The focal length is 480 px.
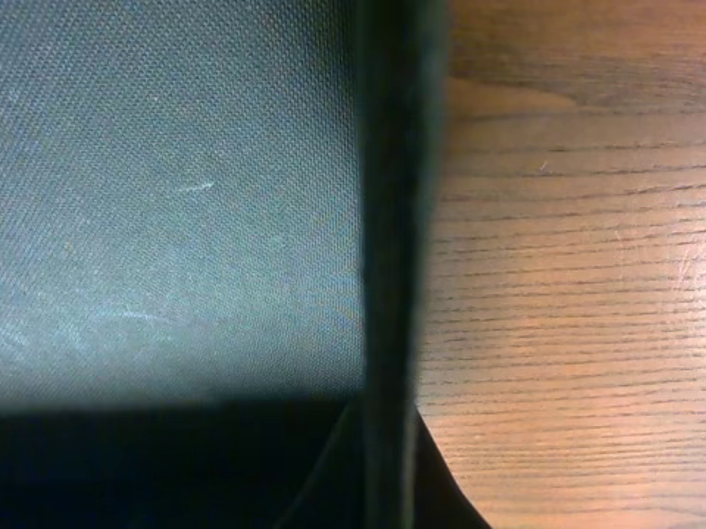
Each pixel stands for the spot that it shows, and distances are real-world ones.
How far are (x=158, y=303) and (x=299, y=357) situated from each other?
0.04 m

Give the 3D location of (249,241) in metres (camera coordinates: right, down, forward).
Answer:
(-0.024, -0.005, 0.111)

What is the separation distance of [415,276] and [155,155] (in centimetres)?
6.5

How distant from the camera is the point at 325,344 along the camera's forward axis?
130 mm

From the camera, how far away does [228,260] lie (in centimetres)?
11.3

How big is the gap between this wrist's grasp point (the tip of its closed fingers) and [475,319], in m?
0.05

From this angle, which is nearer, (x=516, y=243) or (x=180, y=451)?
(x=516, y=243)

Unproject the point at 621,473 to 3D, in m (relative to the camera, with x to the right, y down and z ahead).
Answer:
(0.102, 0.080, 0.176)

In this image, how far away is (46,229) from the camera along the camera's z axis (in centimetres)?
10.7

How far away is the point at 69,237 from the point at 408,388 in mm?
97

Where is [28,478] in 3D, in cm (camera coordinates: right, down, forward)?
(-10.6, 7.0, 16.0)

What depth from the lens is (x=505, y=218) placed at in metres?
0.11

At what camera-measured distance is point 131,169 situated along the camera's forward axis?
10.0 centimetres

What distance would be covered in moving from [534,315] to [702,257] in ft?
0.15

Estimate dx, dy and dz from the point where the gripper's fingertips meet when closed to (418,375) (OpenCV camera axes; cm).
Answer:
(1.5, -0.2, 4.5)

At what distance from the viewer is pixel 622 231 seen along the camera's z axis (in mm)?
114

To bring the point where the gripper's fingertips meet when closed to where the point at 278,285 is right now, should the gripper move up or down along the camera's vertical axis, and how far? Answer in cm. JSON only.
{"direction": "up", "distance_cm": 2.9}

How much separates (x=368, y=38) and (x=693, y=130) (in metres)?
0.07

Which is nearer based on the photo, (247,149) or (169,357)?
(247,149)

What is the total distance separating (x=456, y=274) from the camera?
120 mm

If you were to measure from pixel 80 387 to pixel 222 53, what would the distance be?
0.336ft

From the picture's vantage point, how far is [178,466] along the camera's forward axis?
159mm

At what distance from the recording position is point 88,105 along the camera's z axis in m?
0.09

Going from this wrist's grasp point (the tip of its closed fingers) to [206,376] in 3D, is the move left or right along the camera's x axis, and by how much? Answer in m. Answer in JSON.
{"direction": "left", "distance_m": 0.045}

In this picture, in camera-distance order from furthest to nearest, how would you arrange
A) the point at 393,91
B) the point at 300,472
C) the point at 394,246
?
the point at 300,472 → the point at 394,246 → the point at 393,91

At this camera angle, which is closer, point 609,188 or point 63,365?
point 609,188

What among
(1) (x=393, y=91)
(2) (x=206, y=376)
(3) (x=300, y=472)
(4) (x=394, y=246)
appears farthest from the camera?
(3) (x=300, y=472)
